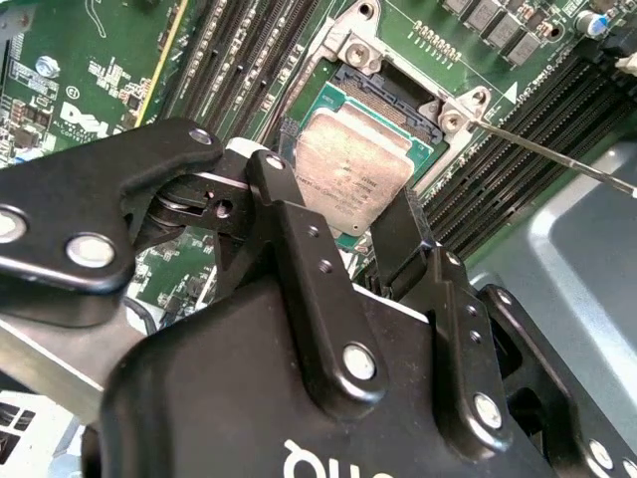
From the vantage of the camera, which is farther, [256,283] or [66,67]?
[66,67]

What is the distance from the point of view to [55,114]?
16.5 cm

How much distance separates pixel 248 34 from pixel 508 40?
93 mm

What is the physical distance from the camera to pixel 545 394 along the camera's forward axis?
100 millimetres

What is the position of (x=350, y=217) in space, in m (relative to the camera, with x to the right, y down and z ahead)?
(0.014, -0.008, 0.160)

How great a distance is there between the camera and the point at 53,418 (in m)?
0.220

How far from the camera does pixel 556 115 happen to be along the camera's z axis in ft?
0.516

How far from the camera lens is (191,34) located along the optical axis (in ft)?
0.455

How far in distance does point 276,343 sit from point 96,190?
0.043 meters

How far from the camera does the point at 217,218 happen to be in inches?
4.34

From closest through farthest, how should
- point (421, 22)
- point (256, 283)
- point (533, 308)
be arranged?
point (256, 283) → point (421, 22) → point (533, 308)

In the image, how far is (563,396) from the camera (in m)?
0.096

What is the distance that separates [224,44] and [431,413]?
0.138 meters

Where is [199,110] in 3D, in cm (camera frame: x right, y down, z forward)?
(-4.7, -5.2, 16.0)

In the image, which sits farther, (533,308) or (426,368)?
(533,308)

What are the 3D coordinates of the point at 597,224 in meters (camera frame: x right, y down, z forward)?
(0.119, -0.005, 0.165)

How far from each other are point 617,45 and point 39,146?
229mm

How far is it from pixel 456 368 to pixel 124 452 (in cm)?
6.0

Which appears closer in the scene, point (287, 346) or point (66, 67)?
point (287, 346)

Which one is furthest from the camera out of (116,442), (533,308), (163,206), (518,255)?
(518,255)

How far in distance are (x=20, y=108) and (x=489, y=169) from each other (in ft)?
0.664

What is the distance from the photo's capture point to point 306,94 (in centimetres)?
15.7

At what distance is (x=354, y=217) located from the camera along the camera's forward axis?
0.527ft
